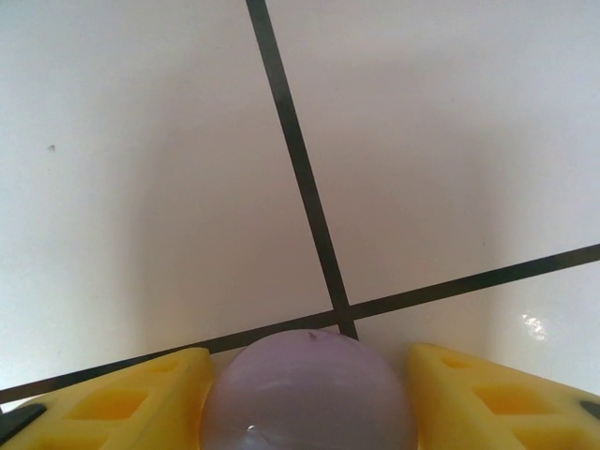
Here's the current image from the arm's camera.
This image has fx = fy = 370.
The distance between the camera and the spot at pixel column 170, row 234 comes out to 0.089 metres.
The spot at pixel column 407, row 78 is at a depth of 0.079 metres.
A straight line from the spot at pixel column 483, row 136 to the spot at pixel column 55, row 275 would be 0.108 metres long.
Seen from the camera, the spot at pixel column 483, row 136 lies at a depth of 0.081 metres.
From the viewpoint of this photo, the spot at pixel column 55, row 275 is 0.093 metres away.
The 3D distance between the spot at pixel column 170, row 234 and the spot at pixel column 549, row 191 comes to 0.088 metres.
